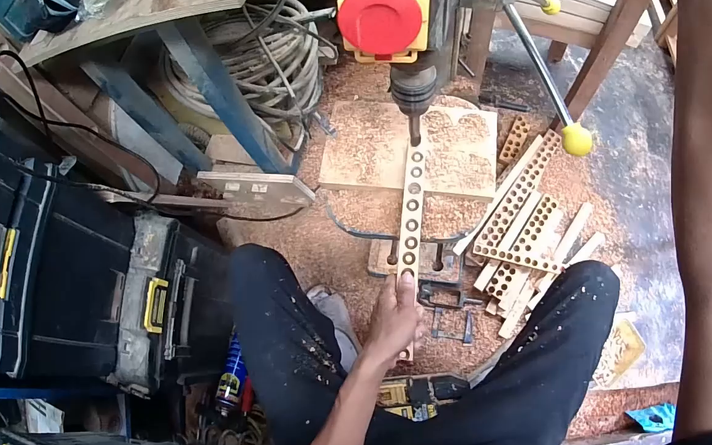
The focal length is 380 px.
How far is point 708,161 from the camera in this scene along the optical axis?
0.112m

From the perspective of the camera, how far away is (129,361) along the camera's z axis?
1.849ft

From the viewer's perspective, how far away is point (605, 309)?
453mm

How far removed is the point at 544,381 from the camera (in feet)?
1.394

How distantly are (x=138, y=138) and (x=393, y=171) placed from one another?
80.5 centimetres

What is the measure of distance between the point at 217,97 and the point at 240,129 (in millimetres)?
119

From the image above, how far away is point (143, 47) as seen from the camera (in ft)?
2.664

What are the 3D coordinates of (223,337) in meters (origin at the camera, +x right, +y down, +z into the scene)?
(-0.324, 0.266, 0.834)

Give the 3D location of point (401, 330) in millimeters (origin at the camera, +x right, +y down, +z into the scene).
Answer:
(49, 123, 417)

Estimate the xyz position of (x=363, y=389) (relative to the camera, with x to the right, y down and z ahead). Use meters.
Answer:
(0.002, 0.184, 0.391)

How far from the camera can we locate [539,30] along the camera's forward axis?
0.685 meters

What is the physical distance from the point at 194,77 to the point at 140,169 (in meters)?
0.518

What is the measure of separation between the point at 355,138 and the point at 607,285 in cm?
44.1

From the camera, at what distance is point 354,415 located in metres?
0.383

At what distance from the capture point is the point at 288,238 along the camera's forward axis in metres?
1.022

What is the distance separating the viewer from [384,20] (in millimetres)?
161
